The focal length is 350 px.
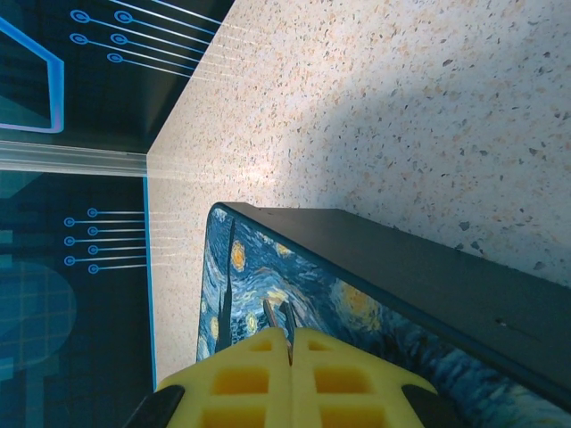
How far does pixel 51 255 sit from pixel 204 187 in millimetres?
421

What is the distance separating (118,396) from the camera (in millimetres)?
642

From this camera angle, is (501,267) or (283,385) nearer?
(283,385)

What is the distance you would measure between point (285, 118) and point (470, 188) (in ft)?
0.492

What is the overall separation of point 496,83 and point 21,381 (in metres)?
0.757

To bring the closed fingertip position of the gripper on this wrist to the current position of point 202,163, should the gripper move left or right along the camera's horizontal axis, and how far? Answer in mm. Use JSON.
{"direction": "left", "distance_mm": 100}

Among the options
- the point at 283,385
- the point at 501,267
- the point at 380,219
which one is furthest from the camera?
the point at 380,219

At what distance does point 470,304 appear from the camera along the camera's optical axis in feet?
0.265

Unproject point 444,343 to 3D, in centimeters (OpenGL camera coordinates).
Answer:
(3.1, -2.5, -6.8)

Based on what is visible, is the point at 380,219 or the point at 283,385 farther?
the point at 380,219

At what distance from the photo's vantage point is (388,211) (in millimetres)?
174

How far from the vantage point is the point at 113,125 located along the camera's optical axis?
1.947 feet

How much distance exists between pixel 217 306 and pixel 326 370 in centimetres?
10.1

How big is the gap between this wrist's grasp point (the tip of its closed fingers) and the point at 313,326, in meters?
0.013

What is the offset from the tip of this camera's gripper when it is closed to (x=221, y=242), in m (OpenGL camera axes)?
(-0.030, 0.024, -0.061)

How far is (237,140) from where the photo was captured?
325 mm

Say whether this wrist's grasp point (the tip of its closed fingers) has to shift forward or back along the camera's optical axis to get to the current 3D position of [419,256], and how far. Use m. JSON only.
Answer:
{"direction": "forward", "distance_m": 0.027}

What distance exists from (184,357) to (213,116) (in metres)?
0.315

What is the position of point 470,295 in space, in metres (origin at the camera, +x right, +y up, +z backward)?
(0.046, -0.020, -0.087)

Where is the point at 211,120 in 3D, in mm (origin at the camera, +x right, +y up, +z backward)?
(-83, 107, -384)

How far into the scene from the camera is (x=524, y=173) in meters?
0.123

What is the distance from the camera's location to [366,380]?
0.068 metres

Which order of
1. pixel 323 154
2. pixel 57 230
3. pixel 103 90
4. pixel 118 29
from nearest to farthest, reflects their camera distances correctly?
1. pixel 323 154
2. pixel 118 29
3. pixel 103 90
4. pixel 57 230

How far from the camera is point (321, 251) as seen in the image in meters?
0.104

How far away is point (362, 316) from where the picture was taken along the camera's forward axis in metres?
0.086

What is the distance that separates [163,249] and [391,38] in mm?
484

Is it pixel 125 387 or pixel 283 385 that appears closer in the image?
pixel 283 385
